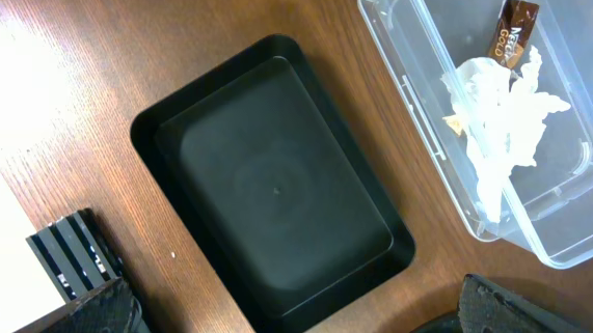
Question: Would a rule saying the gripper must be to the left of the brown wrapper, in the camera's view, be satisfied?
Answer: yes

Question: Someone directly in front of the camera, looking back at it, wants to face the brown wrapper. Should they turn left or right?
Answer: left

